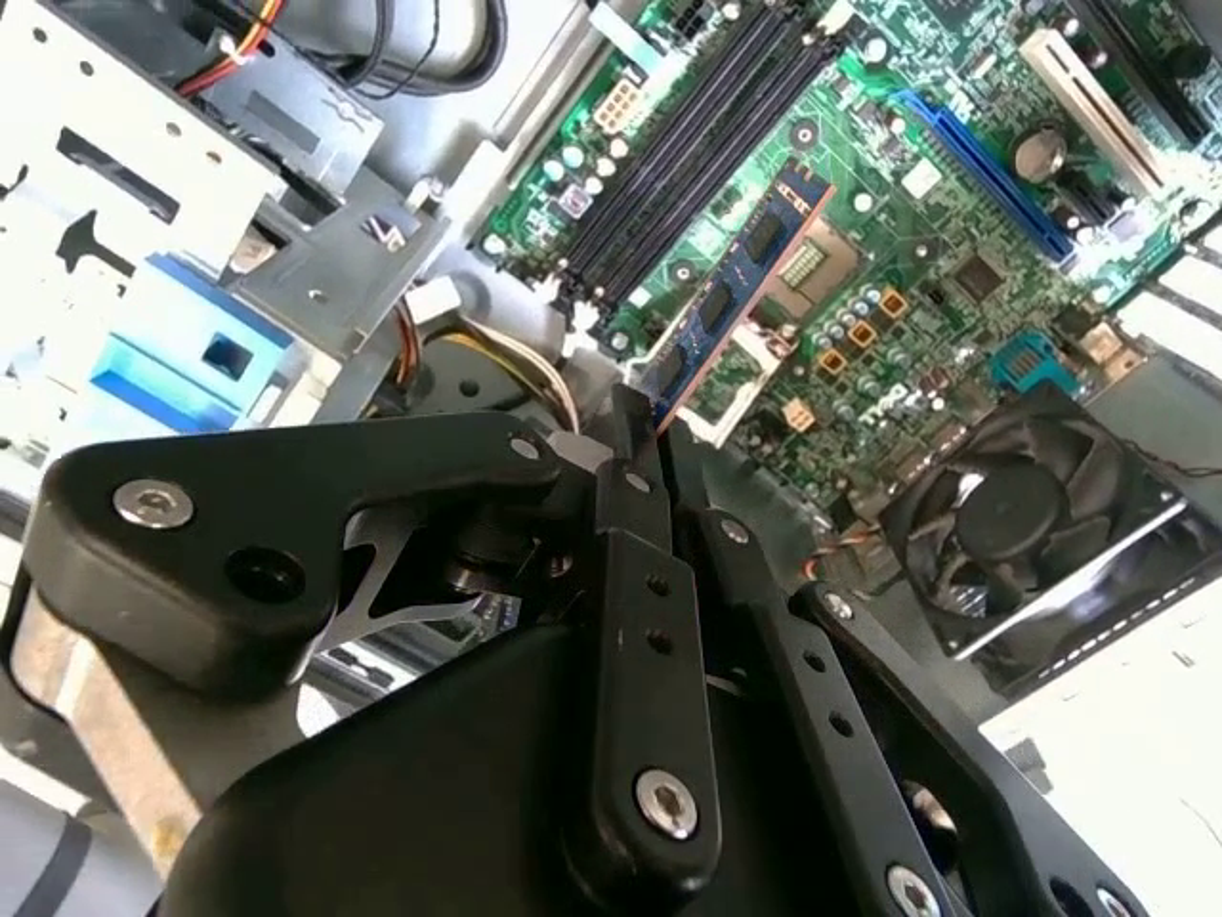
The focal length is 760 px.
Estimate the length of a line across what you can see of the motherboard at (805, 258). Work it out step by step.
True size ≈ 30.3 cm
Edge pixels: (493, 258), (1167, 258)
Size in pixels = 1167 - 493 = 674 px
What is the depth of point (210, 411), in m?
0.210
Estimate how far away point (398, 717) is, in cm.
6.7
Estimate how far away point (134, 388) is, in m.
0.207
